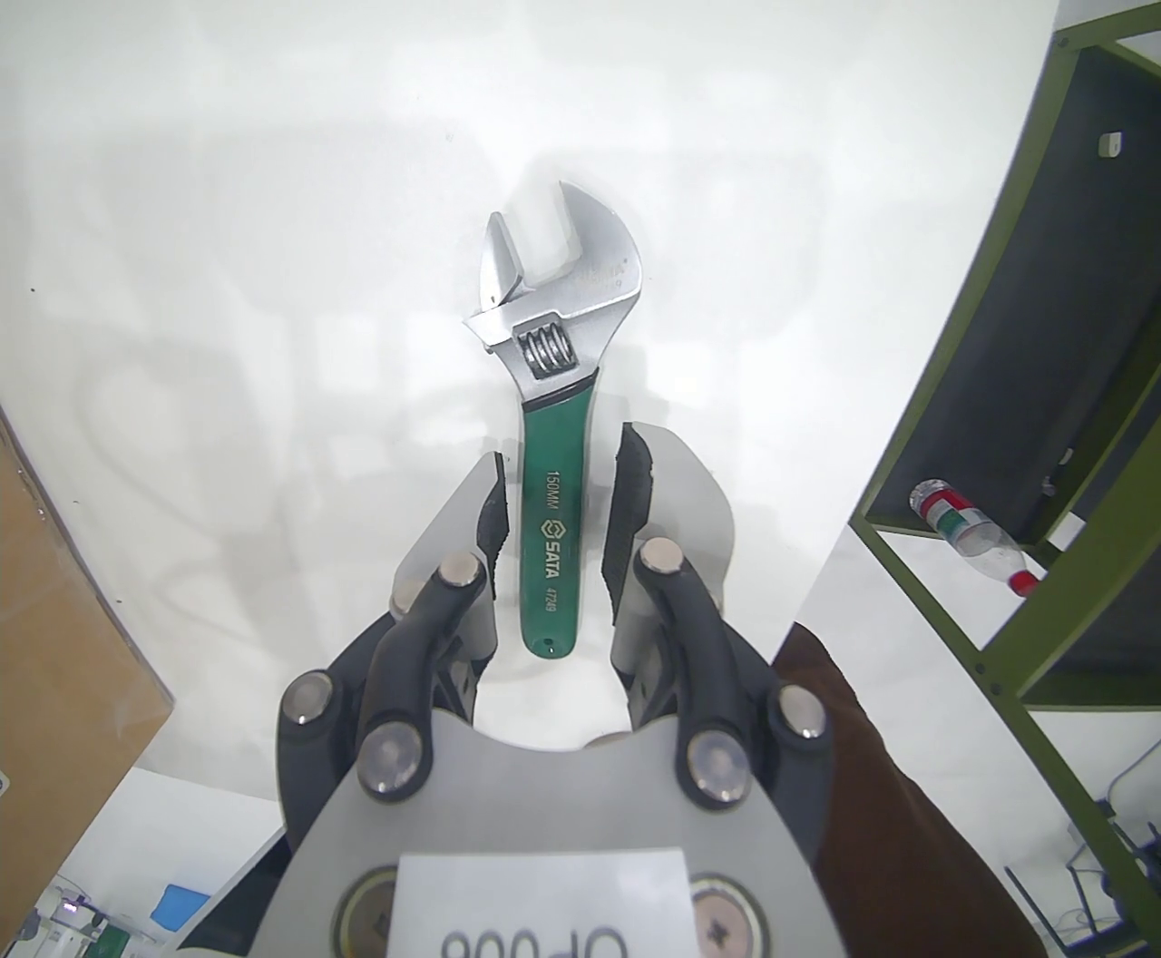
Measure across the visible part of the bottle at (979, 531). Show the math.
Physical span ≈ 6.6 cm
Endpoints: (958, 554), (991, 519)
Span in the image = sqrt((991 - 958)^2 + (554 - 519)^2) = 48 px
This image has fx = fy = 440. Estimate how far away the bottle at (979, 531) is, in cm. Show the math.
Distance from the camera = focal length * physical span / span in the image = 440 * 6.6 / 48 = 60.5 cm
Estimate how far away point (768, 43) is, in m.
0.078
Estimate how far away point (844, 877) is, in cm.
41.8
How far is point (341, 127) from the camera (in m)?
0.092
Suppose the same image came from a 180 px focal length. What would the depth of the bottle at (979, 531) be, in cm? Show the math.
Distance from the camera = focal length * physical span / span in the image = 180 * 6.6 / 48 = 24.8 cm
